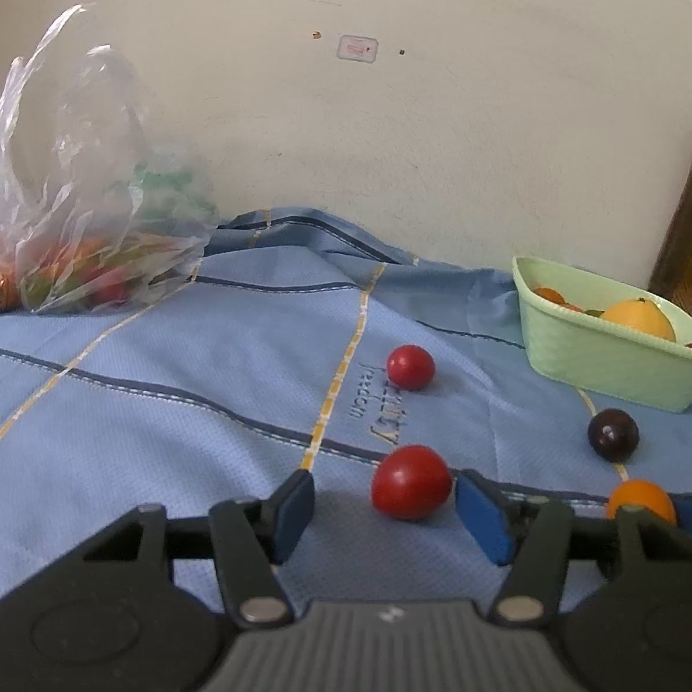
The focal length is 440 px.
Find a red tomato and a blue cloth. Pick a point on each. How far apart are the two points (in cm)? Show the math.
Red tomato: pixel (411, 484), depth ≈ 15.1 cm
Blue cloth: pixel (48, 426), depth ≈ 16.1 cm
Gap across the image ≈ 17.4 cm
Depth gap = 16.1 - 15.1 = 1.0 cm
Straight-line distance = √(gap across the image² + depth gap²) = √(17.4² + 1.0²) = 17.4 cm
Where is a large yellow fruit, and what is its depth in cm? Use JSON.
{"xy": [635, 313], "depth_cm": 26.5}
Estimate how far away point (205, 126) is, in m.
0.337
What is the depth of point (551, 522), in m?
0.090
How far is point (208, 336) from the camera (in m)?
0.257
